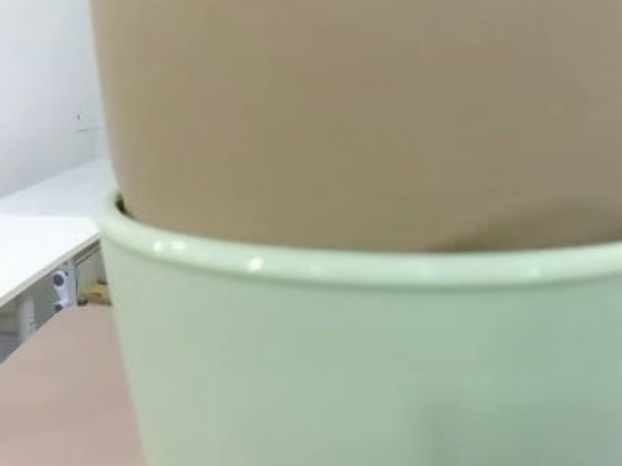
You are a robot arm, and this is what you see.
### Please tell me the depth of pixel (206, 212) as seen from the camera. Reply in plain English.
Pixel (206, 212) lies at roughly 2.8in from the camera.

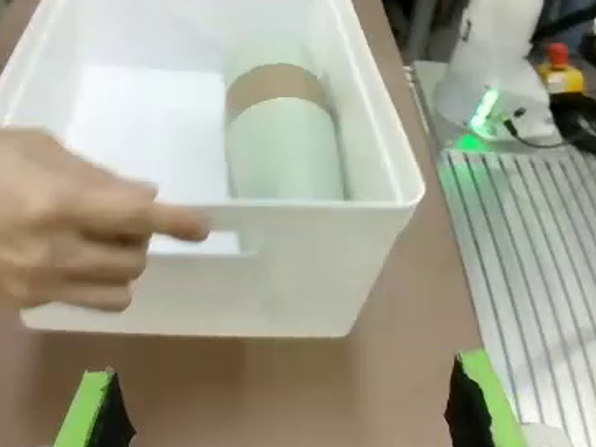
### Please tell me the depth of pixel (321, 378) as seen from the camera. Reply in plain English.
Pixel (321, 378) lies at roughly 19.8in from the camera.

